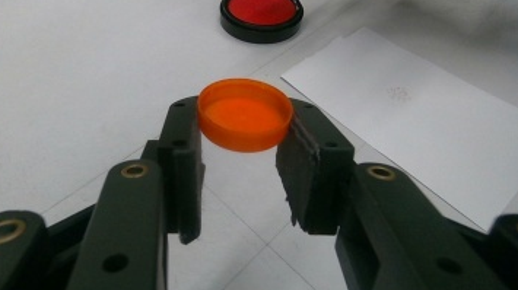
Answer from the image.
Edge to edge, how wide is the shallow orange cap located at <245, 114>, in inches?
I'd estimate 1.2 in.
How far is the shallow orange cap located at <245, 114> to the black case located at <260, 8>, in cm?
Approximately 18.7 cm.
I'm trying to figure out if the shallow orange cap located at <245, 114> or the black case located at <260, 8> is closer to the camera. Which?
Pretty sure it's the shallow orange cap.
